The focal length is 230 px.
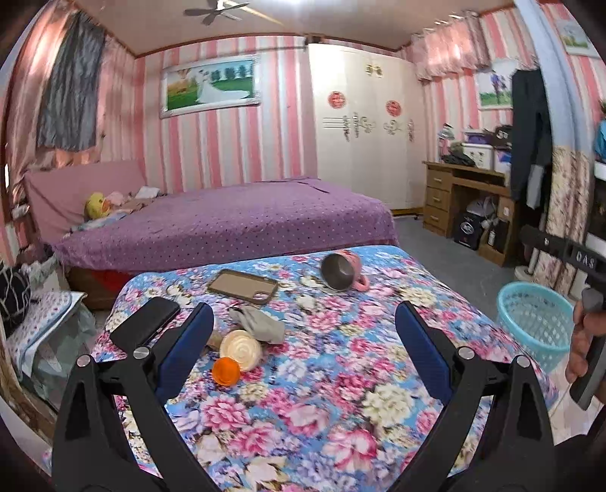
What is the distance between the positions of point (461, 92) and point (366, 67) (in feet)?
3.84

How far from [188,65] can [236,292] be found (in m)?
3.25

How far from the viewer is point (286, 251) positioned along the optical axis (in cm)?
113.7

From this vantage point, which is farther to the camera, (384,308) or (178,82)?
(178,82)

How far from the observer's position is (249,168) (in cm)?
284.4

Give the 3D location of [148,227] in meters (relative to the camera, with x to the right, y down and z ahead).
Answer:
(-0.833, -0.072, 1.063)

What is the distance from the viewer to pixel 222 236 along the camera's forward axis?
1049 millimetres

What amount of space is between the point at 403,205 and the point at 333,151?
1.15 meters

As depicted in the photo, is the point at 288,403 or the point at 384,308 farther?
the point at 384,308

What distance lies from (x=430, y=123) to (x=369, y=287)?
3.04m

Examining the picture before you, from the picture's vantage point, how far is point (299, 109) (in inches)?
107.07

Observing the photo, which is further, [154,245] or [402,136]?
[402,136]

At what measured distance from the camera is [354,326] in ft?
1.17

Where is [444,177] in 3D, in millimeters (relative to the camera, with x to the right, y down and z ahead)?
(1380, -622, 1923)

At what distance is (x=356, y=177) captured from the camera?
8.379 ft

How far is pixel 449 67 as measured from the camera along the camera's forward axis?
171.8 cm

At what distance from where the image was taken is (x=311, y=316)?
0.39 meters
